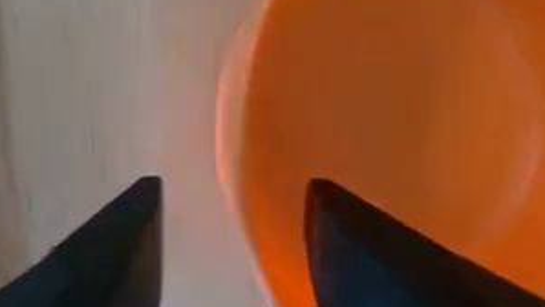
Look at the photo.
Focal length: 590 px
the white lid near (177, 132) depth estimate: no white lid visible
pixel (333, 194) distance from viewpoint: 10.2 centimetres
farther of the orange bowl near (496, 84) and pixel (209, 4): the orange bowl near (496, 84)
